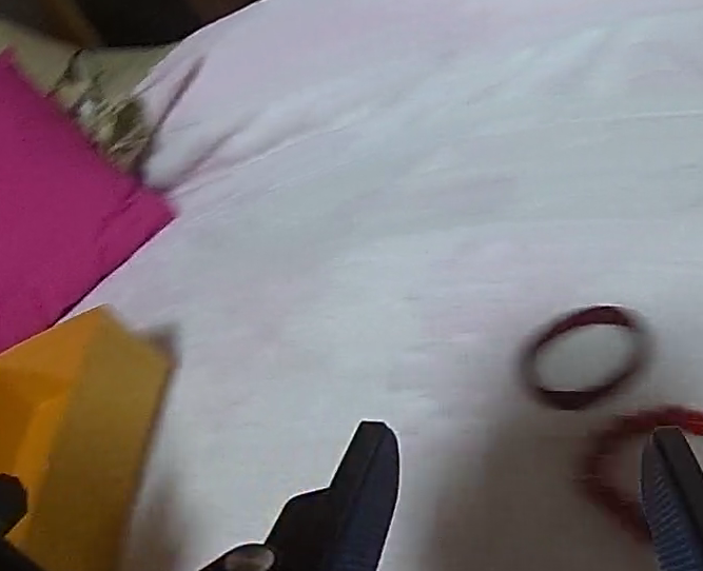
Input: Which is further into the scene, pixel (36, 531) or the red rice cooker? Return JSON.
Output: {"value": null}
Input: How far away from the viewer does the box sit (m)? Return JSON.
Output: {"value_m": 0.348}
